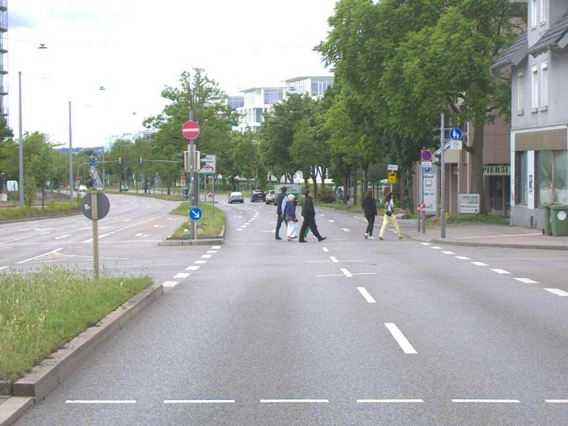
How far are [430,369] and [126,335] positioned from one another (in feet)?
12.3

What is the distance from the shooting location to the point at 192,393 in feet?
34.6

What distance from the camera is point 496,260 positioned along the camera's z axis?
3193 cm

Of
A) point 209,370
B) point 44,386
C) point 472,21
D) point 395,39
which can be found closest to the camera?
point 44,386

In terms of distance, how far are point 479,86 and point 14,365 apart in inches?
2144

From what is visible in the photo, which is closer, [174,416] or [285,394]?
[174,416]

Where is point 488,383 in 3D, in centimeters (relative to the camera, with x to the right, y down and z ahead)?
(167, 139, 1118)

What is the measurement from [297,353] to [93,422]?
13.4ft

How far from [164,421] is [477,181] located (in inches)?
2756

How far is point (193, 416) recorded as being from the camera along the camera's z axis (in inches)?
370

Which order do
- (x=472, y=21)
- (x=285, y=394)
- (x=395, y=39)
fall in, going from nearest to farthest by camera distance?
(x=285, y=394)
(x=472, y=21)
(x=395, y=39)

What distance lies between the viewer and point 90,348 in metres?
12.2

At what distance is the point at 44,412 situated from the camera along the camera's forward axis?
959 cm

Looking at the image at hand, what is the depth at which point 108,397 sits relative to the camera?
10.4 meters

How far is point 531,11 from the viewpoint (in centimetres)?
6040

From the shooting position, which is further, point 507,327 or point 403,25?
point 403,25

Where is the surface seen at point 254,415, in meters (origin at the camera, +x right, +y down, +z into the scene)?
(-0.21, 1.40, 9.51)

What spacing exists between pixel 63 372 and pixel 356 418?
8.40ft

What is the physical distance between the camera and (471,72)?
5812 cm

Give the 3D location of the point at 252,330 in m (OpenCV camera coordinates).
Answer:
(-0.35, 1.29, 15.17)

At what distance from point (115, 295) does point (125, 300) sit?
0.48 metres

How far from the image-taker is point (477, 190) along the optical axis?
78090mm

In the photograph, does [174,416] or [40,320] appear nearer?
[174,416]
